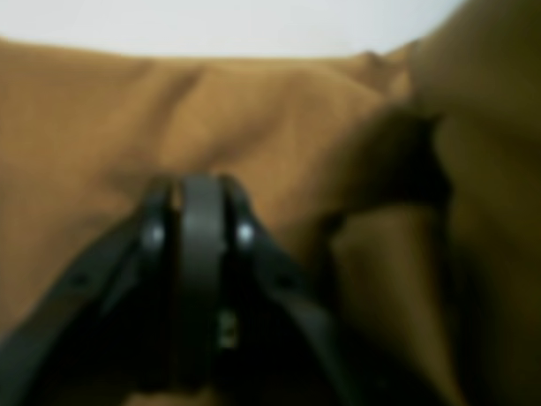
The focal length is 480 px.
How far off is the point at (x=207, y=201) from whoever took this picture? Roughly 10.0 cm from the viewpoint.
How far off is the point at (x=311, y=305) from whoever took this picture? Roughly 8.3 cm from the viewpoint.
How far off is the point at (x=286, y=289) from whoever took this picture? Roughly 8.8 cm from the viewpoint.
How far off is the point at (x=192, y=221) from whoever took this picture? Roughly 9.5 cm from the viewpoint.
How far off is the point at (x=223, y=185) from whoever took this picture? Roughly 10.9 cm from the viewpoint.
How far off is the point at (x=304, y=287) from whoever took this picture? Roughly 8.9 cm from the viewpoint.
